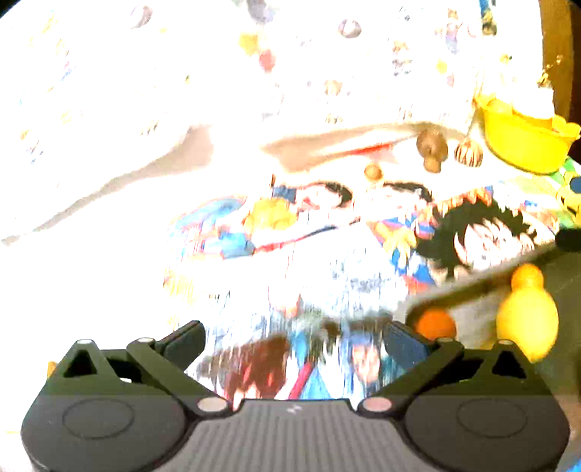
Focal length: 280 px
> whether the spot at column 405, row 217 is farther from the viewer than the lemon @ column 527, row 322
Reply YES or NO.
YES
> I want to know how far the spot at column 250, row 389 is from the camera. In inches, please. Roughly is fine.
7 inches
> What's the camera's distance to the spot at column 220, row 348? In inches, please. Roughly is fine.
9 inches
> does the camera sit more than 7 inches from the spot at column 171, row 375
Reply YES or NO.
NO
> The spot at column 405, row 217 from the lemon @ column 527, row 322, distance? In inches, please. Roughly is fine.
8 inches
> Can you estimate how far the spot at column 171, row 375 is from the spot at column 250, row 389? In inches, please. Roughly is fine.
5 inches
